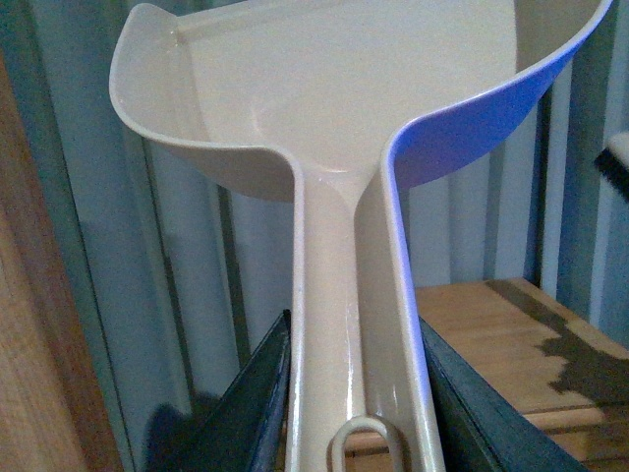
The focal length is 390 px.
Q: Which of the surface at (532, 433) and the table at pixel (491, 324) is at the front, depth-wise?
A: The surface at (532, 433).
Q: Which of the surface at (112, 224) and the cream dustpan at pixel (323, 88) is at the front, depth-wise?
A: The cream dustpan at pixel (323, 88).
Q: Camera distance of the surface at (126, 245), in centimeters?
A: Approximately 76.2 centimeters.
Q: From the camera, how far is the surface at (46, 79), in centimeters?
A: Approximately 67.0 centimeters.
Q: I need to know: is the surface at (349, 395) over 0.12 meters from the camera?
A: No.
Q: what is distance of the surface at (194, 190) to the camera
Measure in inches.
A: Approximately 28.8 inches.
